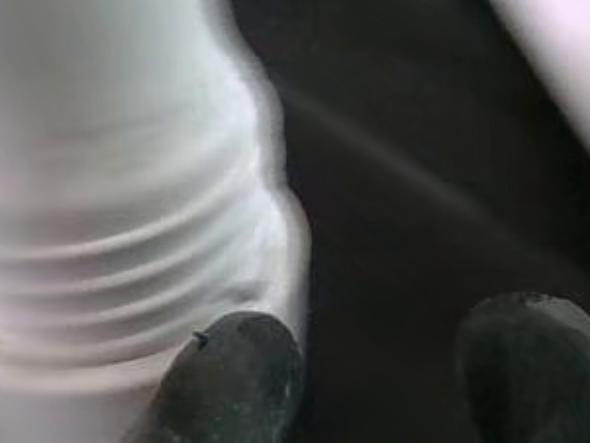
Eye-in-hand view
> Tell me how far into the scene pixel x=212, y=361 sits, measured from the camera.
A) 0.008 metres
B) 0.017 metres
C) 0.037 metres
D) 0.080 metres
D)
> Let me check the distance from pixel x=212, y=361 to pixel x=569, y=430.
A) 0.016 metres
B) 0.073 metres
C) 0.035 metres
C)
> What's the distance to pixel x=24, y=381 from the camera position?
A) 0.049 metres
B) 0.104 metres
B)
> Between pixel x=193, y=322 and pixel x=357, y=114, how far is it?
A) 0.056 metres
B) 0.113 metres
C) 0.028 metres
D) 0.014 metres
B)
> From where this photo was taken, how far away is pixel x=569, y=430?
A) 0.257 metres
B) 0.107 metres
C) 0.069 metres
D) 0.166 metres
C)
